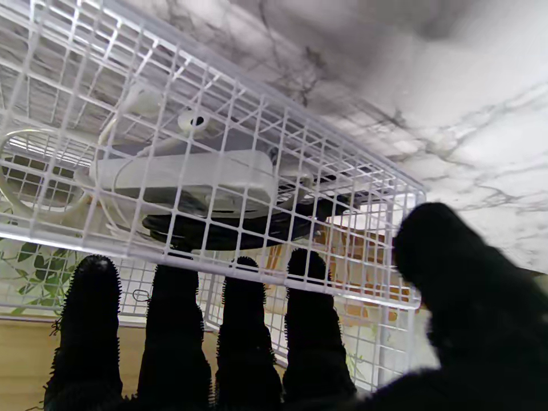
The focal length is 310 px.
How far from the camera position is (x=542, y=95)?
158mm

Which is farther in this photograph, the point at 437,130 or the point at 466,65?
the point at 437,130

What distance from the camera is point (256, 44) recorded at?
0.144 m

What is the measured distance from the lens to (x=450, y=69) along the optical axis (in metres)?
0.148

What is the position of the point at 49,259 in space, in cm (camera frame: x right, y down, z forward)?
(-41.9, 10.1, 53.8)

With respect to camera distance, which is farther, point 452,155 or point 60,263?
point 60,263

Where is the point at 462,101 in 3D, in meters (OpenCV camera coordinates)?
(0.095, -0.053, 0.169)

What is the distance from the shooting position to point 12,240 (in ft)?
1.735

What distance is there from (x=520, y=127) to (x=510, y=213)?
0.185 meters

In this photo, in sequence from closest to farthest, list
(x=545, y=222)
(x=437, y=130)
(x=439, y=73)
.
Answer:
(x=439, y=73) → (x=437, y=130) → (x=545, y=222)

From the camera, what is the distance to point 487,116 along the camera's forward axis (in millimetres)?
179

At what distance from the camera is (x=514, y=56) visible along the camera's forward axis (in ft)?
0.450

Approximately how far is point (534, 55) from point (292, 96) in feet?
0.333

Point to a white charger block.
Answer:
(189,176)

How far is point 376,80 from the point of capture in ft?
0.524

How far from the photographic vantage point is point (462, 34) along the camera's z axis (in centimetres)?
12.9

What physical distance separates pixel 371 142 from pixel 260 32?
0.117 meters

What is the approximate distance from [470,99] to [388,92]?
4.0cm
